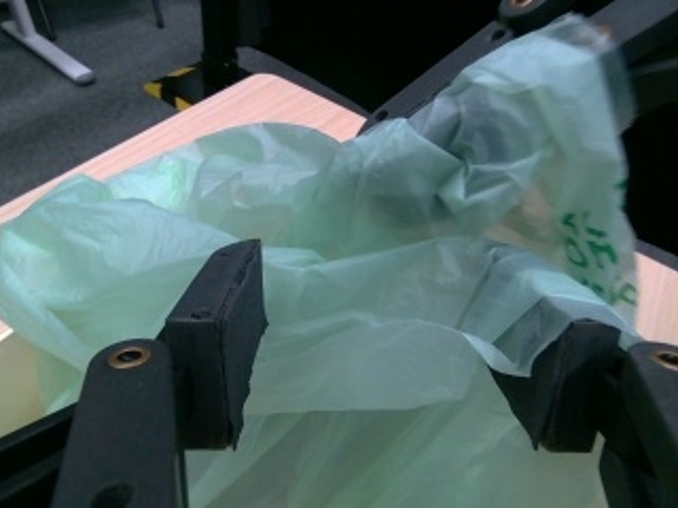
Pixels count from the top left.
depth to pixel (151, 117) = 60.0in.
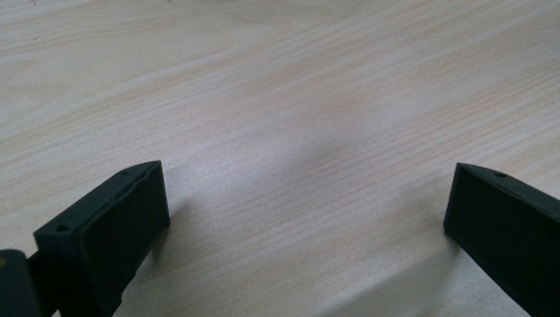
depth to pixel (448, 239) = 3.8in.
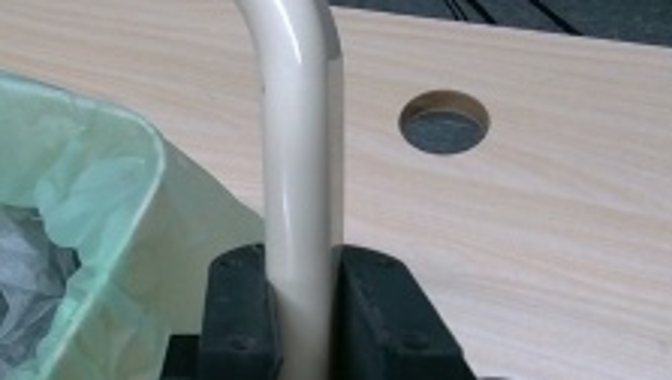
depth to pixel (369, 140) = 15.3in.
